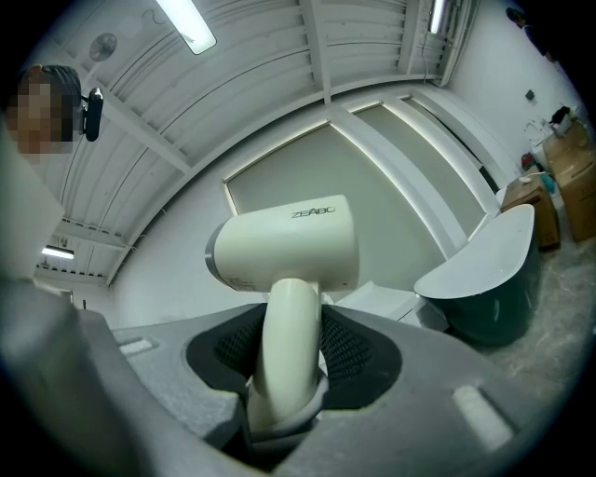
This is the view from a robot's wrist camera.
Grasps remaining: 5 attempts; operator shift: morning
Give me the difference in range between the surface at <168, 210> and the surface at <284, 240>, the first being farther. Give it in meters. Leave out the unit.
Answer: 1.531
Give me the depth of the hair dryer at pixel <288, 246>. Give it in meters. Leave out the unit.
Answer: 0.087
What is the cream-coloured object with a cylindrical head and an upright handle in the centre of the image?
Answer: It is a hair dryer.
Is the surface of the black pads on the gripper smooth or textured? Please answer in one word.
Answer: Textured
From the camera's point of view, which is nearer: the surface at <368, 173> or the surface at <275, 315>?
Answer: surface at <275, 315>
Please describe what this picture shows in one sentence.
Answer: A wide-angle view shows a cream-coloured hair dryer between the black pads of a grey gripper, inside a white room with a ribbed ceiling, fluorescent lights and cardboard boxes to the right.
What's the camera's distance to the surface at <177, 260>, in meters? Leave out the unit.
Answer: 1.411
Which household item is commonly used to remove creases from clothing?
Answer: An iron
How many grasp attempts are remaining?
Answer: 5 attempts
